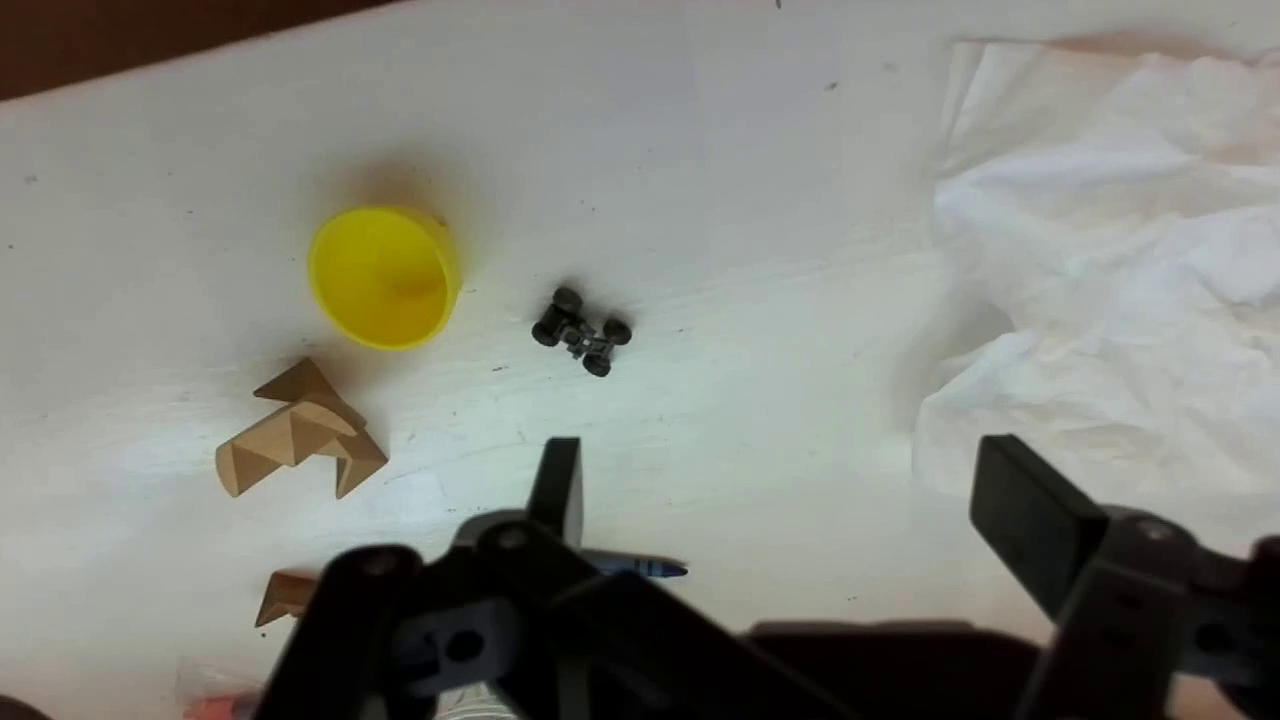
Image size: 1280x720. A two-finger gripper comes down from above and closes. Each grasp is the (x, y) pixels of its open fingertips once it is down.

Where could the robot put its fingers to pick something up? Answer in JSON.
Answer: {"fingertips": [[343, 183], [464, 337]]}

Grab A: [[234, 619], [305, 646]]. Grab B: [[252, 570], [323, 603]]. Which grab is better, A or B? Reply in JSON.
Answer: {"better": "B", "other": "misses"}

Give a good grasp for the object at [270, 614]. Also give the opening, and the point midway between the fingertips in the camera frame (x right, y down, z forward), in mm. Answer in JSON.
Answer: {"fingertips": [[252, 586], [322, 605]], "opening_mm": 40, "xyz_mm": [-201, 129, 412]}

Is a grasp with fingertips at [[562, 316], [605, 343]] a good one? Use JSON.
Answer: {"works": false, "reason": "too_narrow"}

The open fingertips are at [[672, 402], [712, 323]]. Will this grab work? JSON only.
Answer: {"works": false, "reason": "misses"}

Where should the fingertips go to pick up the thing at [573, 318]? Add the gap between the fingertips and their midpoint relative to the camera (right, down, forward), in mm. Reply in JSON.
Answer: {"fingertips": [[555, 360], [605, 295]], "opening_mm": 40, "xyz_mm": [-29, -17, 329]}

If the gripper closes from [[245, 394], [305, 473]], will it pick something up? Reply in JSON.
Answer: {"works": true}

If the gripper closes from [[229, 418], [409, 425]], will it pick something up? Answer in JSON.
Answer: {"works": true}

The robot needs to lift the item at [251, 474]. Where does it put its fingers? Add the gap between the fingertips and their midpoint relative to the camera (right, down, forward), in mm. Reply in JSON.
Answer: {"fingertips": [[293, 493], [321, 339]], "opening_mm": 90, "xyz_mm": [-161, 26, 349]}

